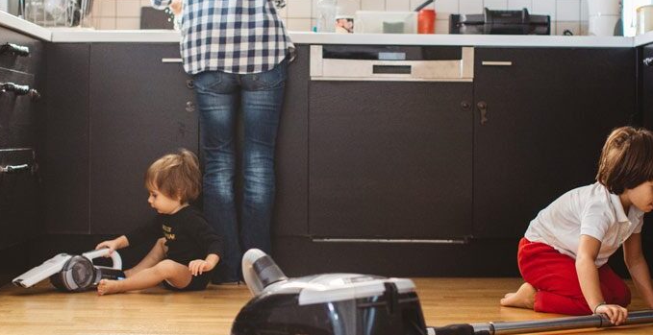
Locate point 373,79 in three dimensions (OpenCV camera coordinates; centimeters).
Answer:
(17, -31, 321)

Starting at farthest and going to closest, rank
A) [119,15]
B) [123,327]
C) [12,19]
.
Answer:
[119,15], [12,19], [123,327]

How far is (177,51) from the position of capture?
3.19 metres

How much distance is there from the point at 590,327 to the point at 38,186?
6.19 ft

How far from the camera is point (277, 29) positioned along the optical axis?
9.93 feet

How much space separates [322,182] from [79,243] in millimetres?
897

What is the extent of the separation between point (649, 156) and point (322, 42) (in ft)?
4.04

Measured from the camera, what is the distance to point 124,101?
10.5ft

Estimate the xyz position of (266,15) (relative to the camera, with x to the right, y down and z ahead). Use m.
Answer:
(-0.20, -0.50, 3.00)

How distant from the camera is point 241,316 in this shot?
1491mm

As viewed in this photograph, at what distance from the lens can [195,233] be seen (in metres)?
2.92

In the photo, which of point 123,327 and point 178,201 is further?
point 178,201

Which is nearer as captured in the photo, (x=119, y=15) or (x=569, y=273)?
(x=569, y=273)

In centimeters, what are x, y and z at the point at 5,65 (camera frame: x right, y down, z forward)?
(-97, -31, 275)

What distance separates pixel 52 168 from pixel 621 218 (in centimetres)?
192

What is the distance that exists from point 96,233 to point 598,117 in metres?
1.83

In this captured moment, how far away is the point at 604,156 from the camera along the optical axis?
253 cm

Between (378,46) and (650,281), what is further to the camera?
(378,46)

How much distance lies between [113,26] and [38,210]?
3.48 feet

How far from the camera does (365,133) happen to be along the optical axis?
3221mm

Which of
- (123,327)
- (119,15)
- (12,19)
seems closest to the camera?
(123,327)

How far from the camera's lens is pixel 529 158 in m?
3.23

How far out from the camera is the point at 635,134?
2.45 meters
